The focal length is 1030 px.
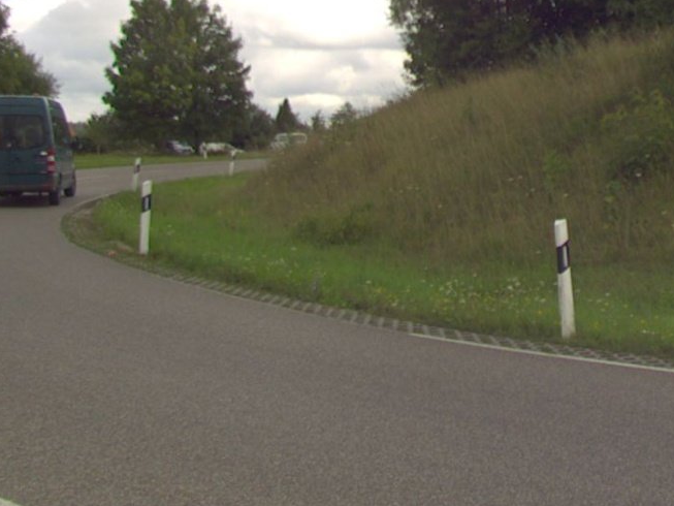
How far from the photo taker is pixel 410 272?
1448 cm

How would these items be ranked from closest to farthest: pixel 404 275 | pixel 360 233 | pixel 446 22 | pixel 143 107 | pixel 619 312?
pixel 619 312
pixel 404 275
pixel 360 233
pixel 446 22
pixel 143 107

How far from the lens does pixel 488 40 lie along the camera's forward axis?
26.6 m

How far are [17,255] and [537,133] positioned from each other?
8.47 meters

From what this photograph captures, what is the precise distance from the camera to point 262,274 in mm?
13386

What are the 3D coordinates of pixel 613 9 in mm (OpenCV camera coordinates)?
(7079, -6001, 25265)

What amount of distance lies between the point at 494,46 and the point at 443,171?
9497 millimetres

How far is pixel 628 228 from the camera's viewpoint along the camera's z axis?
527 inches

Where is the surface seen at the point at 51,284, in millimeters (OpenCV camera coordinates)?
(-3326, 328, 12778)

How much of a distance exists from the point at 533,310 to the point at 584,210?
3557 mm

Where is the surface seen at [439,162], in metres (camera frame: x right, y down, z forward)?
(1.87, -1.57, 18.46)

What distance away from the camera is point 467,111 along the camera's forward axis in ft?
65.4

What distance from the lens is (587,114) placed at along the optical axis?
17166mm

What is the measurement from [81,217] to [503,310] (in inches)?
589

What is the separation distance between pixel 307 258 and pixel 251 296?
11.7 feet

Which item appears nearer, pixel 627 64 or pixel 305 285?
pixel 305 285

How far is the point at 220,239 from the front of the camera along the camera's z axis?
19474 mm

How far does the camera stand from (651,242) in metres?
13.0

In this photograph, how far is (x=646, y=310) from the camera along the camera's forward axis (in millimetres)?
10875

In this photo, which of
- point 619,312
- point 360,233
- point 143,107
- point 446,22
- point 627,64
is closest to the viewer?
point 619,312

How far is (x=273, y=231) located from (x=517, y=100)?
17.7 ft

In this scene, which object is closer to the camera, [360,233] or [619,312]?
[619,312]

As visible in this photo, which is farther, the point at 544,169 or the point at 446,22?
the point at 446,22
